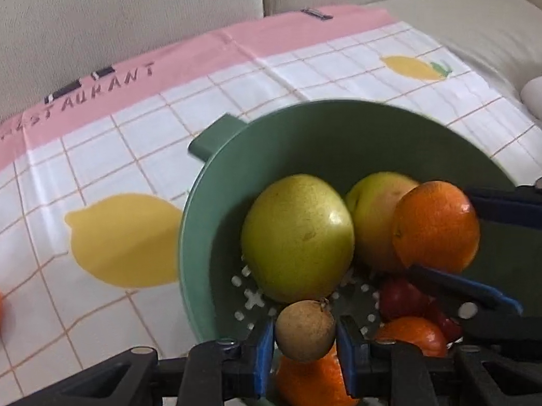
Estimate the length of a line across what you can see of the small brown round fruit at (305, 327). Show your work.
Real size ≈ 2.5 cm
Edge pixels: (300, 301), (312, 363)
Apparent size = √((312 − 300)² + (363 − 301)²) = 63 px
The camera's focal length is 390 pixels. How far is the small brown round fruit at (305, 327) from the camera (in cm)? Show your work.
Depth = focal length × real size ÷ apparent size = 390 × 2.5 ÷ 63 = 15.5 cm
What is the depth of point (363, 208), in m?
0.22
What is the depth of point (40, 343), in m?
0.19
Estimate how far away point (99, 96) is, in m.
0.32
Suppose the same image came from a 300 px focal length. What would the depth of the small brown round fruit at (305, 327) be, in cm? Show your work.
Depth = focal length × real size ÷ apparent size = 300 × 2.5 ÷ 63 = 11.9 cm
